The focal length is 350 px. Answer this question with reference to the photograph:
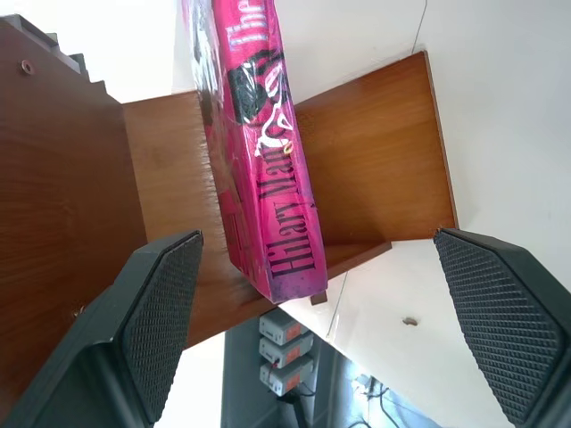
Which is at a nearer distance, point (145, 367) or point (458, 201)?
point (145, 367)

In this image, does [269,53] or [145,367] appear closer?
[145,367]

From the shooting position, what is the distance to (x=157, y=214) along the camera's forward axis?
299 millimetres

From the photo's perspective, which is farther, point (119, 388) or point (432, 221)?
point (432, 221)

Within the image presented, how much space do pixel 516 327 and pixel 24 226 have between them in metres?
0.196

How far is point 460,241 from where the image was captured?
0.092m

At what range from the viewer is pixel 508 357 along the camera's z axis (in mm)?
74

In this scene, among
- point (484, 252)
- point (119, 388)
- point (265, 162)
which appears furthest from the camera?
point (265, 162)

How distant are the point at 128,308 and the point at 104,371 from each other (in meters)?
0.011

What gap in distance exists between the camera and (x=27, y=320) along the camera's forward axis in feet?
0.502

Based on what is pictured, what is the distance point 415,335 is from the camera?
0.352m

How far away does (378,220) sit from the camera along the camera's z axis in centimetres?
34.3

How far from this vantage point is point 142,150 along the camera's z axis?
29.4 cm

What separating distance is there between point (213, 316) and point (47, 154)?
0.422ft

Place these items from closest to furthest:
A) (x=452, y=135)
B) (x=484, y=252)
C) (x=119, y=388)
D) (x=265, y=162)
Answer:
1. (x=119, y=388)
2. (x=484, y=252)
3. (x=265, y=162)
4. (x=452, y=135)

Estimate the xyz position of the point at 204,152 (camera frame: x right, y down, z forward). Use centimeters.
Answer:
(-6.7, -5.3, 29.8)

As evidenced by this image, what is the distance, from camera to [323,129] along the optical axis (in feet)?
1.197

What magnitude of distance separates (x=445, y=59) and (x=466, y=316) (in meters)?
0.260

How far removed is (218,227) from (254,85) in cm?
17.5

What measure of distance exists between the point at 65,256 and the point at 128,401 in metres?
0.158

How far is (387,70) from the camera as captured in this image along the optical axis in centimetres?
31.0

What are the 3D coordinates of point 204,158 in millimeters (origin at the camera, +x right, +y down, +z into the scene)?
(-67, -48, 299)

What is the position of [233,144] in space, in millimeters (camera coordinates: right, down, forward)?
(-23, -32, 163)
